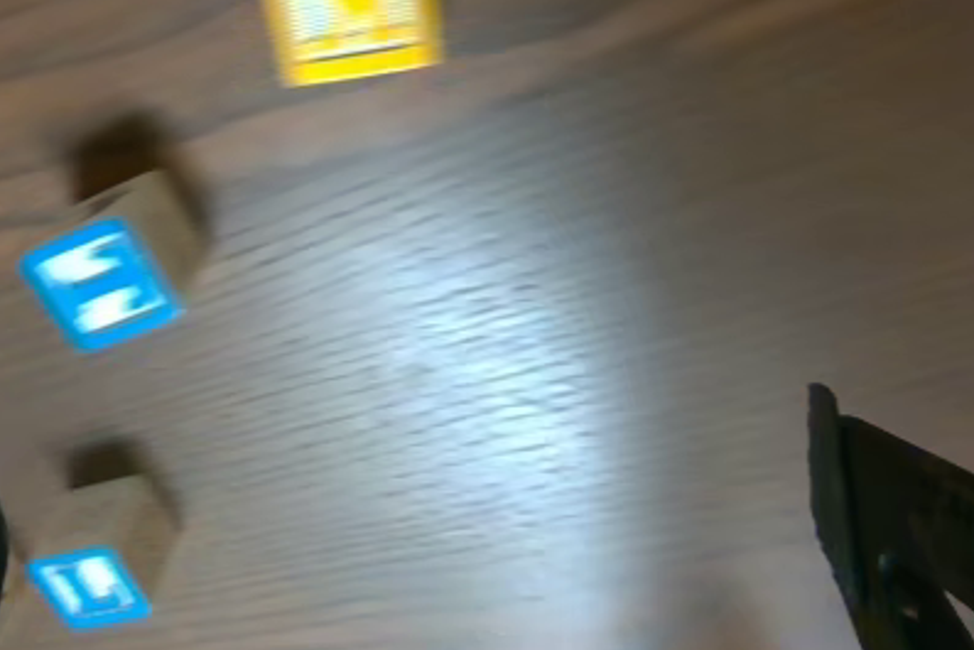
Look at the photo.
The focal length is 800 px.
Aligning the TCP with the blue-faced cube near 106,273 requires a shift to the left.
Measured along the approach axis, the fingertips are short of the blue-faced cube near 106,273 by 3.8 inches.
